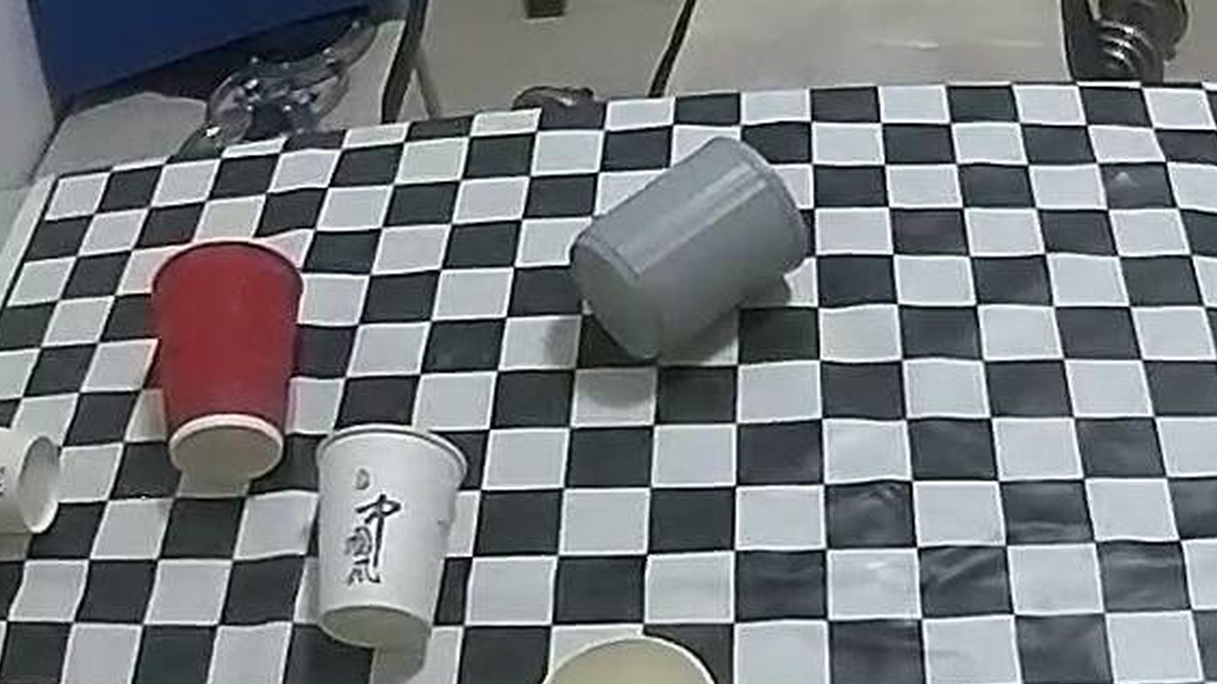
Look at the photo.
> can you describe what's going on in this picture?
several cups in different colours are spread out on a surface with a black and white checkered covering. some are only partly in view at the left and bottom edges. behind the surface there's a blue area at the top left and some shiny metal-looking bits.
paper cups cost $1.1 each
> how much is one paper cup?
one paper cup costs $1.1.
> To grasp the grey cup at pixel (691,279), what opening width is needed?
approximately 0.09 meters
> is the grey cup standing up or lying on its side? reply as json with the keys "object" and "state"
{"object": "grey cup", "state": "lying on its side"}
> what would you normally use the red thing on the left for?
holding drinks
